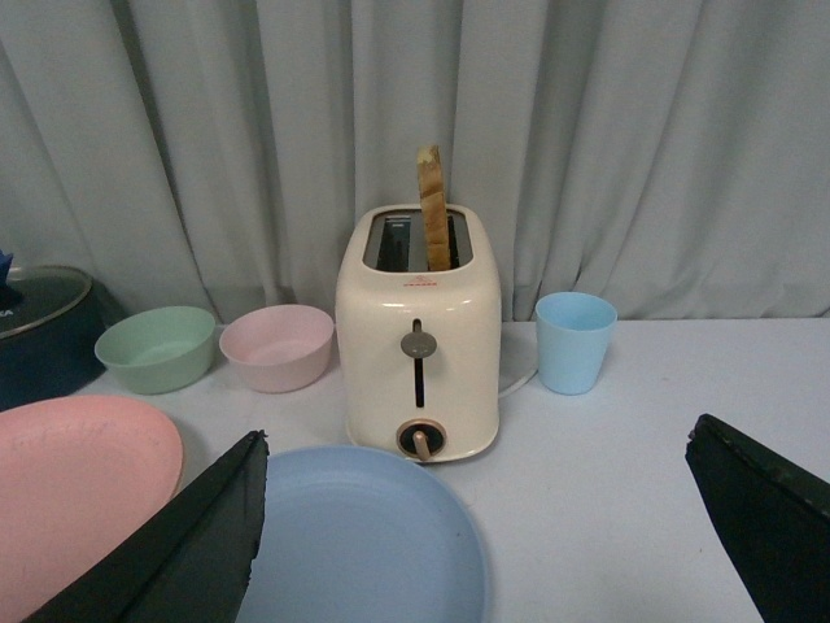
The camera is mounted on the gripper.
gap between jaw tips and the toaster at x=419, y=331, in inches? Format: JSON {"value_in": 10.0}
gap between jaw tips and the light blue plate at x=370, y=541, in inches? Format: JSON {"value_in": 12.0}
